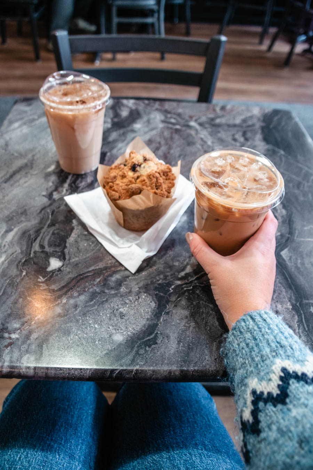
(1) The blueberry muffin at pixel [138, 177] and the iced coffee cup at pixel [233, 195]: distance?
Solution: approx. 13.2cm
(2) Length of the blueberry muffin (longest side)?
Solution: approx. 9.0cm
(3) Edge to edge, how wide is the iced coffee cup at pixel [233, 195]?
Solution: approx. 10.1cm
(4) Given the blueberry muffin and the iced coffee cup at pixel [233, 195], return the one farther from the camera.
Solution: the blueberry muffin
